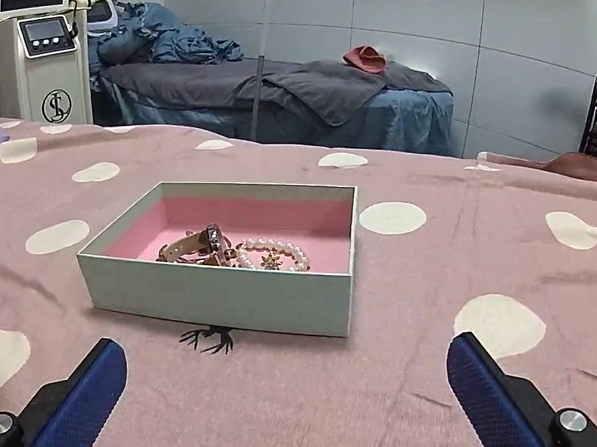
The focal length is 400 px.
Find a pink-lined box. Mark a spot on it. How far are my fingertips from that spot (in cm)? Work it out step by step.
Where the fingertips would meet: at (291, 334), depth ≈ 12.9 cm
Pink-lined box: at (125, 277), depth ≈ 26.4 cm
Forward = object depth - fingertip depth = 26.4 - 12.9 = 13.5 cm
Right of the fingertips ≈ -11.4 cm
Down from the fingertips ≈ 0.1 cm
Total distance = √(forward² + right² + down²) = √(13.5² + (-11.4)² + 0.1²) = 17.7 cm
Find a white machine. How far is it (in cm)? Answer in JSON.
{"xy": [38, 37], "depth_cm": 120.1}
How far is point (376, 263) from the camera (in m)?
0.332
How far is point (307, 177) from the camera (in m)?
0.509
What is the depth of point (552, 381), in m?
0.190
